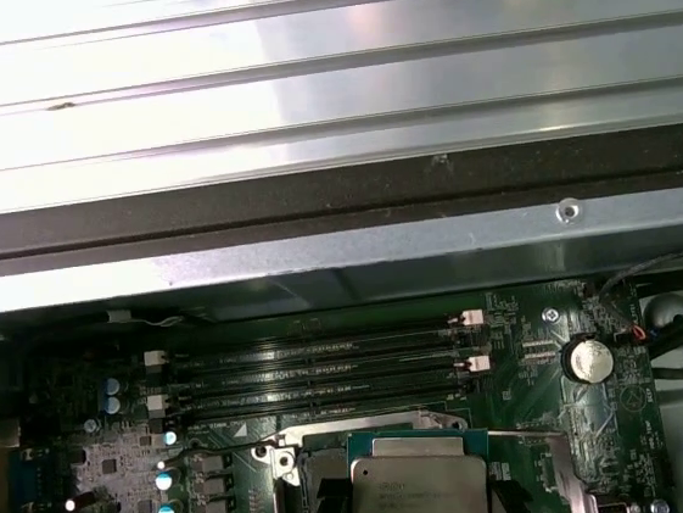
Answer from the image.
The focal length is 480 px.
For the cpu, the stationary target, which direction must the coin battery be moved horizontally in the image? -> left
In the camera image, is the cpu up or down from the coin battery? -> down
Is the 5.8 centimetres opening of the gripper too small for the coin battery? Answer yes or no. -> no
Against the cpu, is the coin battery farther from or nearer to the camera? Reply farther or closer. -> farther
